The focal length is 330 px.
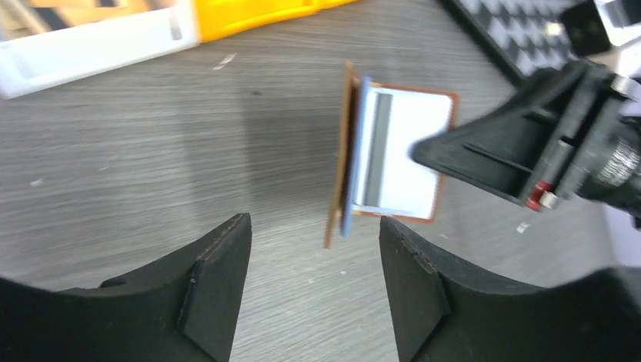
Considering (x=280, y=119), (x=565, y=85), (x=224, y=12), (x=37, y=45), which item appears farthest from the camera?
(x=280, y=119)

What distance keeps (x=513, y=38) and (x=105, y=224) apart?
562mm

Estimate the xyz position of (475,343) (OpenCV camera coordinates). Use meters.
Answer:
(0.028, 0.030, 0.060)

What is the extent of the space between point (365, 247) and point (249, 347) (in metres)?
0.138

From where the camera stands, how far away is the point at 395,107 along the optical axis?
241mm

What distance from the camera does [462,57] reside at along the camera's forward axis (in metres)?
0.454

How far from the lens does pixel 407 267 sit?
0.102 meters

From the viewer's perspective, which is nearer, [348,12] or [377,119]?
[377,119]

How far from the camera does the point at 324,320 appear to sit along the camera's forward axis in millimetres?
295

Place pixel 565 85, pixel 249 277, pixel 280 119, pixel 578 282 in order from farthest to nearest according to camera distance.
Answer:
pixel 280 119 → pixel 249 277 → pixel 565 85 → pixel 578 282

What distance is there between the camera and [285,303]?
0.279 metres

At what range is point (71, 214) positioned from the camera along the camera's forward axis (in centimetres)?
21.4

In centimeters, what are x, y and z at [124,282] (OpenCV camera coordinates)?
(-4.4, 2.3, 7.4)

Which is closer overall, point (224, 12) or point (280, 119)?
point (224, 12)

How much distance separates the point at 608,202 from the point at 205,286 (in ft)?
0.926

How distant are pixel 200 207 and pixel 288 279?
0.095m

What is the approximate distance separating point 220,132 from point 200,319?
0.205 meters

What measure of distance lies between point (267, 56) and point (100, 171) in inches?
6.57

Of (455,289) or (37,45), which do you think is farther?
(37,45)

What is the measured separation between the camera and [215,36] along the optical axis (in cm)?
24.7

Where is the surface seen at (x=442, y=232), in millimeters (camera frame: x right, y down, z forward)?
(142, 60, 386)

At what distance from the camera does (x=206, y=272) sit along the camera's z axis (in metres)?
0.092

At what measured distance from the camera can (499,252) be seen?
43.5 cm
